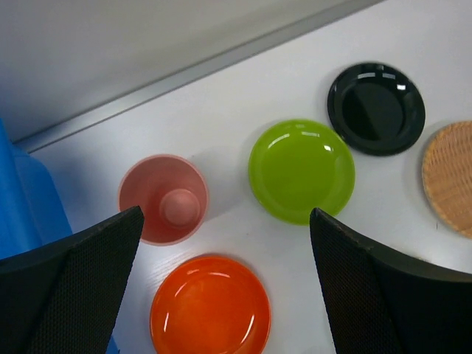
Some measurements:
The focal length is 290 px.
Query: Is the strip of image to the left of the pink cup wider than the strip to its right?
Result: no
Query: If this photo were cropped to just its right half, would most of the pink cup survive the crop?
Result: no
